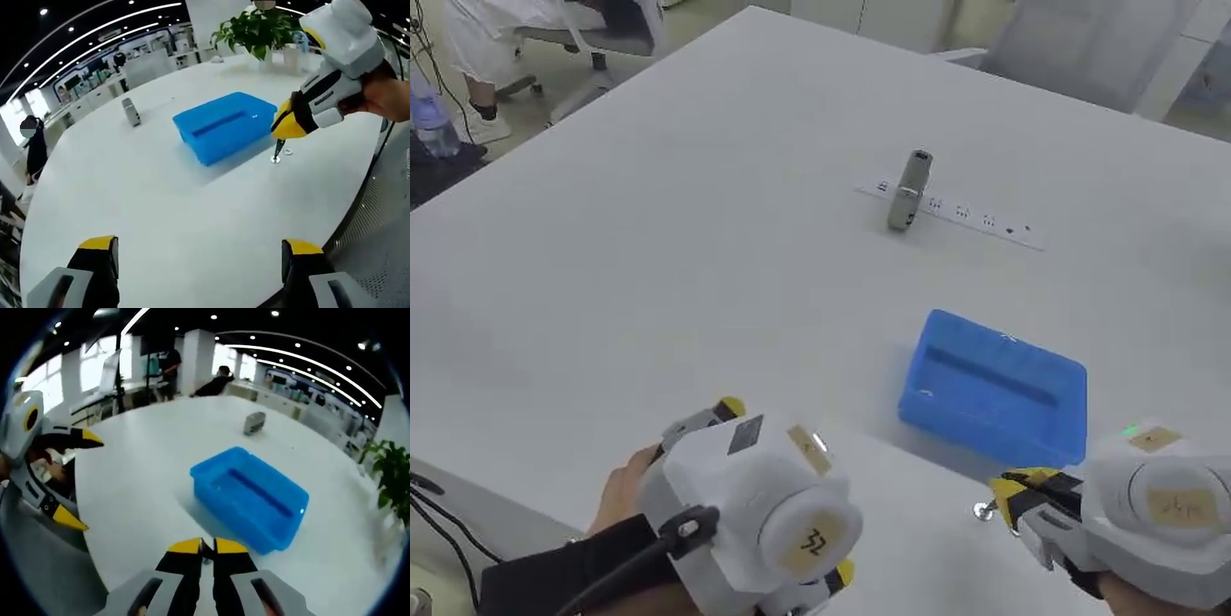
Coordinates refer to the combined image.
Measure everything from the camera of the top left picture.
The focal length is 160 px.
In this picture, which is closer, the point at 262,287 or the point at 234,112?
the point at 262,287

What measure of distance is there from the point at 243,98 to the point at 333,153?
0.226m

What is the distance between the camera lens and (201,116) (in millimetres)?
334

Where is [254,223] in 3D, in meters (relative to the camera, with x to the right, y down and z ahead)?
(0.061, 0.084, 0.180)

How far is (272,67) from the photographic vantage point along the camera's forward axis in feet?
2.276

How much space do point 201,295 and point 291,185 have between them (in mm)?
185

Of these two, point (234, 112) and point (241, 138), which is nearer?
point (241, 138)

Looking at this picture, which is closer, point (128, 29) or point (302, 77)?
point (302, 77)

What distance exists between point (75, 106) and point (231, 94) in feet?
8.022

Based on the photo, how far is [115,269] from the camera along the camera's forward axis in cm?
6.6

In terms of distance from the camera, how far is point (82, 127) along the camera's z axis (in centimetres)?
65.8

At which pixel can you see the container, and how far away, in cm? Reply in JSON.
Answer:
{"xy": [223, 124], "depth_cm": 34.7}

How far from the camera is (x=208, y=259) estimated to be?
0.157m

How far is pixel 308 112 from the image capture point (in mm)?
149

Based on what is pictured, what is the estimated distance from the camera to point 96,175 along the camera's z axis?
0.319 m

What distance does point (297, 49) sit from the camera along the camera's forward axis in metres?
0.473

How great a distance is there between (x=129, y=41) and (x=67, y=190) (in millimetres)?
4456

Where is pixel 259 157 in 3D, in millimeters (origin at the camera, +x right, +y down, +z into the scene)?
(91, 6, 259)
